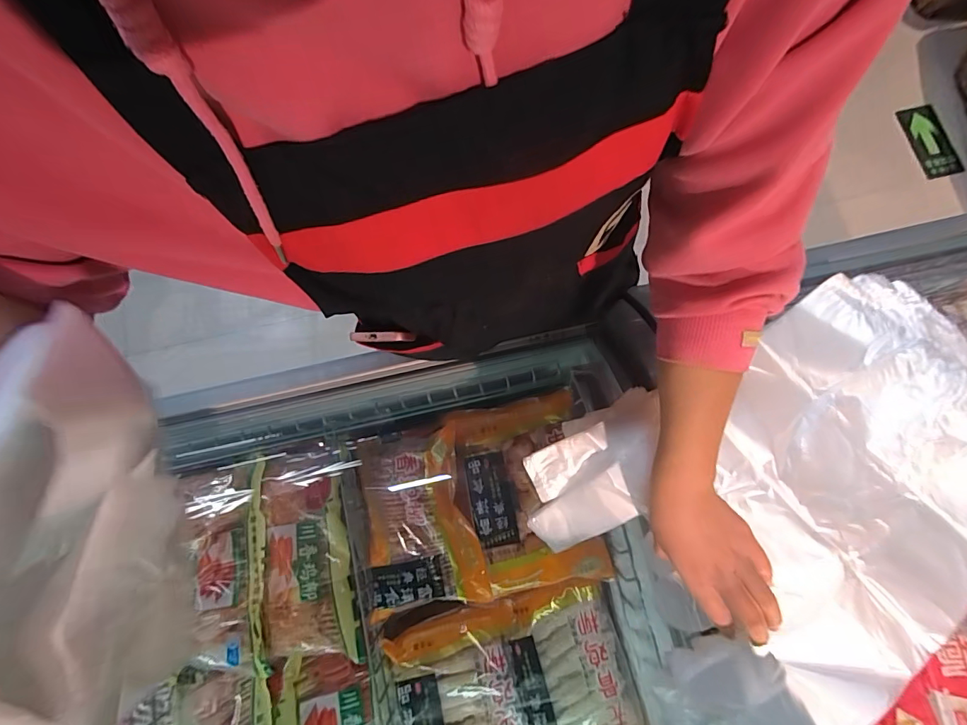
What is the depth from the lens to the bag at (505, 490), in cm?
75.3
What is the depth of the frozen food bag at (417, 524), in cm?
76.5
